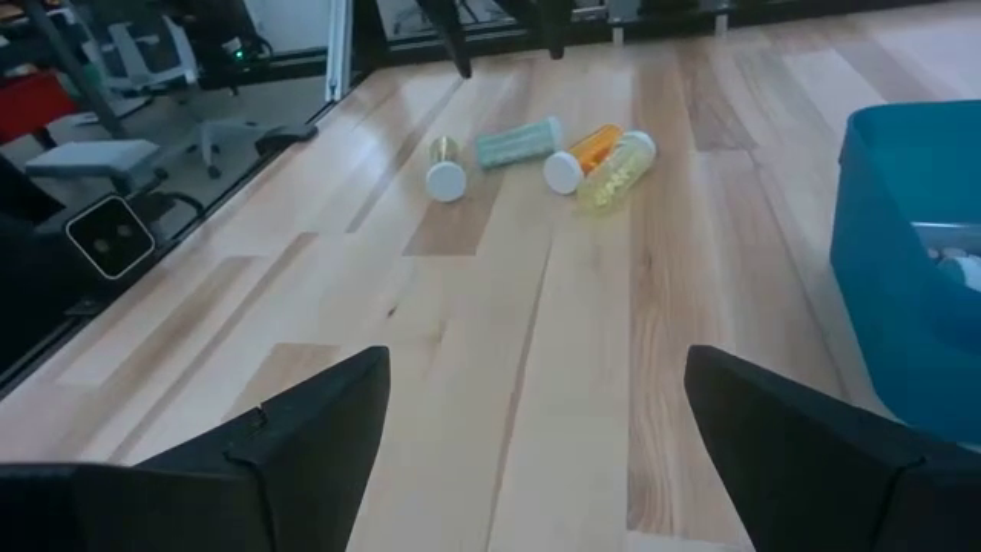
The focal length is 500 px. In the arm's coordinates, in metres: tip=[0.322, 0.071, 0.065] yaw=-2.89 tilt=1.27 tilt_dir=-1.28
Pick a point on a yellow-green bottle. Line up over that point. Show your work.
Yellow-green bottle: pixel (601, 192)
Going straight down, the gripper lands at: (558, 542)
Error right in the picture: about 0.047 m
Error up in the picture: about 0.195 m
Picture right, in the arm's axes = (cos(yaw), sin(yaw)) = (cos(-2.89), sin(-2.89)) = (-0.969, -0.249)
Picture up, in the arm's axes = (-sin(yaw), cos(yaw)) = (0.249, -0.969)
Move = error right * picture right + error up * picture up = 0.047 * (-0.969, -0.249) + 0.195 * (0.249, -0.969) = (0.003, -0.201) m
New position = tip + move = (0.322, 0.071) + (0.003, -0.201) = (0.325, -0.130) m
Length of the move = sqrt(0.003^2 + (-0.201)^2) = 0.201 m
Lined up before moving (within 0.02 m)? 0.201 >= 0.02, so no
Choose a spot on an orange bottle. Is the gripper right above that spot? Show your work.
Orange bottle: pixel (570, 163)
Going straight down, the gripper lands at: (558, 542)
Error right in the picture: about 0.031 m
Error up in the picture: about 0.214 m
Picture right, in the arm's axes = (cos(yaw), sin(yaw)) = (cos(-2.89), sin(-2.89)) = (-0.969, -0.249)
Picture up, in the arm's axes = (-sin(yaw), cos(yaw)) = (0.249, -0.969)
Move = error right * picture right + error up * picture up = 0.031 * (-0.969, -0.249) + 0.214 * (0.249, -0.969) = (0.023, -0.215) m
New position = tip + move = (0.322, 0.071) + (0.023, -0.215) = (0.345, -0.144) m
Length of the move = sqrt(0.023^2 + (-0.215)^2) = 0.216 m
Lined up (within 0.02 m)? 0.216 >= 0.02, so no
